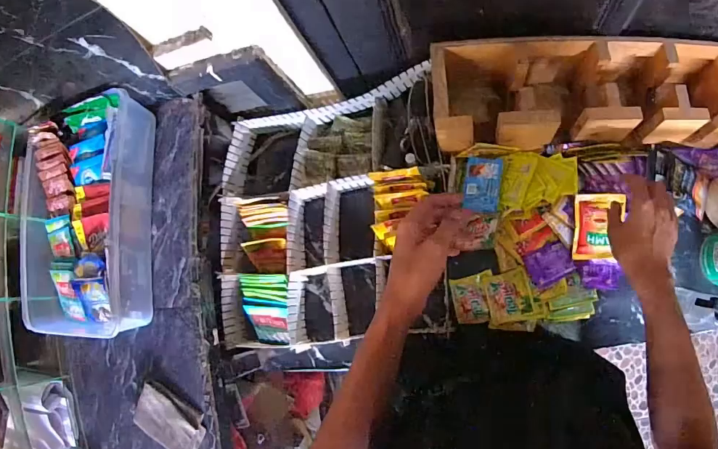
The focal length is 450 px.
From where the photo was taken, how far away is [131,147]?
549mm

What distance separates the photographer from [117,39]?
472 millimetres

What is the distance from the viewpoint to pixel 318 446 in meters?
0.41

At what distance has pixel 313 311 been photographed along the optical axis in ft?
2.32

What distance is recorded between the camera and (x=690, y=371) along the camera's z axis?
14.06 inches

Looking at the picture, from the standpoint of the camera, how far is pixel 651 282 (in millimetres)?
407

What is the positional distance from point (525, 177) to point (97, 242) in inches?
24.48

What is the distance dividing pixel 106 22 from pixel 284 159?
0.38 m

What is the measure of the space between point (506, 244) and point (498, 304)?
88 millimetres

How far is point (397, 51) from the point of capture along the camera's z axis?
23.17 inches

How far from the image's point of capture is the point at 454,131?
1.840ft

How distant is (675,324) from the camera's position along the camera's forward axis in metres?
0.39

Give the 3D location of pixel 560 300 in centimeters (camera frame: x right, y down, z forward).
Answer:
(28.5, 11.0, 58.5)

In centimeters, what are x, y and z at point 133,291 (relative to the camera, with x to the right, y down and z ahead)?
(-30.5, 8.3, 53.3)

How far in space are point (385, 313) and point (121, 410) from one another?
472 mm

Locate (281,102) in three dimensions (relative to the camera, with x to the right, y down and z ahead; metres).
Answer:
(-0.120, -0.180, 0.644)
